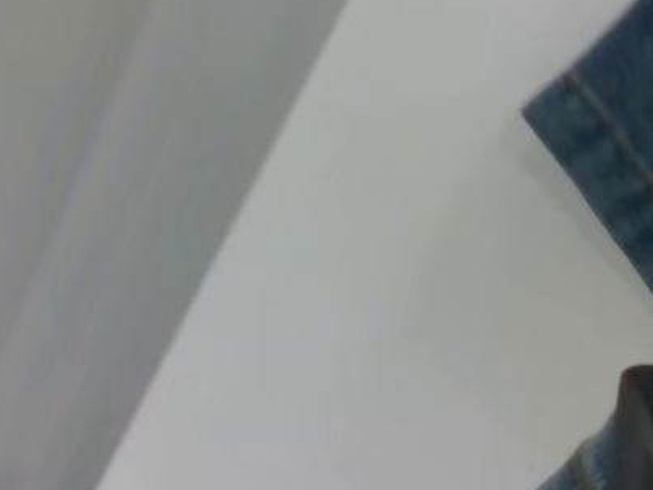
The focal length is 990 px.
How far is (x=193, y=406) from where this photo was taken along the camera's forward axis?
337mm

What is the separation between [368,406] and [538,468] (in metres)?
0.055

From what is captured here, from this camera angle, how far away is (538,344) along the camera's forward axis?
0.879 feet

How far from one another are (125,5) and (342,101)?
0.111 m

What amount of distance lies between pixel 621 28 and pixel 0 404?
0.916 feet

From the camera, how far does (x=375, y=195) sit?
300 mm

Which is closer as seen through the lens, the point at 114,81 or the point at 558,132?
the point at 558,132

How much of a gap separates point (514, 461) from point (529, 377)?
0.076 feet

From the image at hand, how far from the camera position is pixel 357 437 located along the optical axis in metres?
0.299

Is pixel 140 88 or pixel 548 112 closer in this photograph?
pixel 548 112

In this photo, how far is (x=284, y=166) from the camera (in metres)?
0.322

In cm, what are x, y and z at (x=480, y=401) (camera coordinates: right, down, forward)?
(4.3, 4.3, 27.7)

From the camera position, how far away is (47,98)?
14.90 inches

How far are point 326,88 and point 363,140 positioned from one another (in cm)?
2.3

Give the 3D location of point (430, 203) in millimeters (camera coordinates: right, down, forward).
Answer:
(30, -12, 290)

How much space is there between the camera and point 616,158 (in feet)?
0.844

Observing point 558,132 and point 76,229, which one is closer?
point 558,132

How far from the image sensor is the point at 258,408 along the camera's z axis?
32.1 cm

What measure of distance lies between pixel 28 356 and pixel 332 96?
0.172 meters

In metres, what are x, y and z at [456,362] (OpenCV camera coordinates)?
(0.037, 0.033, 0.282)

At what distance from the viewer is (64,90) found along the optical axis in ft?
1.243
